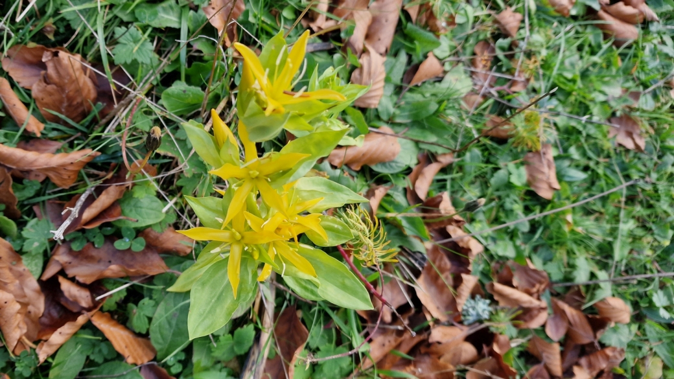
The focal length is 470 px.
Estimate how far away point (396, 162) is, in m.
0.448
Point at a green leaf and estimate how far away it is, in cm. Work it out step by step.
Pixel: (217, 298)
Edge pixels: (189, 338), (248, 259)
Apparent size = √((248 − 189)² + (338 − 259)²) = 99 px
Actual size ≈ 5.9 cm
Depth = focal length × actual size / apparent size = 470 × 5.9 / 99 = 28.0 cm
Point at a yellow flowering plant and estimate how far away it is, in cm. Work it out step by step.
Pixel: (271, 194)
Edge pixels: (245, 310), (301, 35)
Apparent size = √((301 − 245)² + (310 − 35)²) = 281 px
Actual size ≈ 15.4 cm
Depth = focal length × actual size / apparent size = 470 × 15.4 / 281 = 25.8 cm
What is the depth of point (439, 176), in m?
0.478
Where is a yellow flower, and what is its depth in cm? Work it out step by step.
Pixel: (281, 79)
Edge pixels: (234, 46), (341, 100)
Apparent size = √((341 − 234)² + (100 − 46)²) = 120 px
Actual size ≈ 5.9 cm
Depth = focal length × actual size / apparent size = 470 × 5.9 / 120 = 23.1 cm
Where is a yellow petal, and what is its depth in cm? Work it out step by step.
Pixel: (234, 265)
Edge pixels: (234, 297), (236, 242)
Apparent size = √((236 − 234)² + (297 − 242)²) = 55 px
Actual size ≈ 2.9 cm
Depth = focal length × actual size / apparent size = 470 × 2.9 / 55 = 24.8 cm
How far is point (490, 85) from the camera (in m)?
0.521
